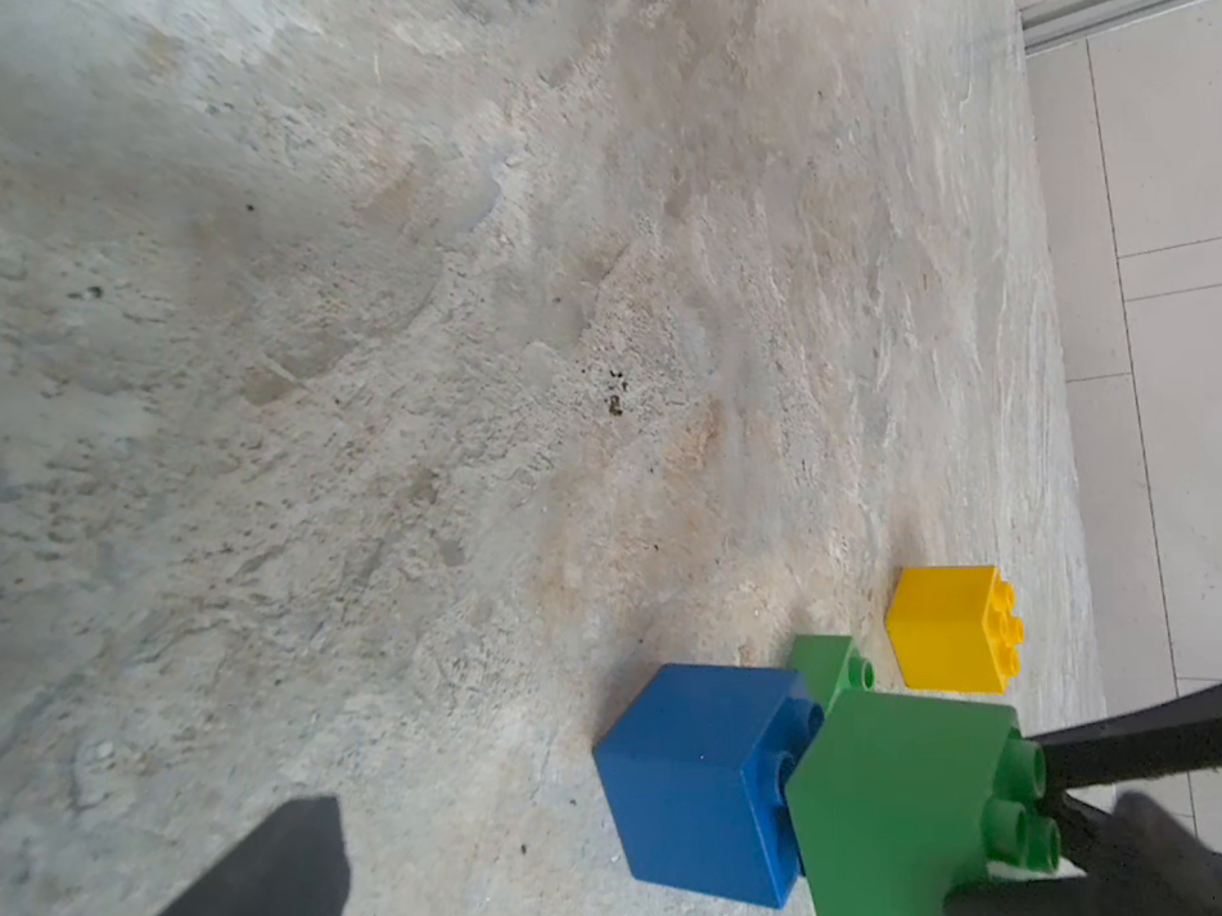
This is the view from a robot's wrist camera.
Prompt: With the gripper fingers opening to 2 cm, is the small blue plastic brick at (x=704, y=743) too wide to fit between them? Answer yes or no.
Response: Yes.

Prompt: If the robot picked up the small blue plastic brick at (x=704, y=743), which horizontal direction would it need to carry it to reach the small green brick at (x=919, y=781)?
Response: right

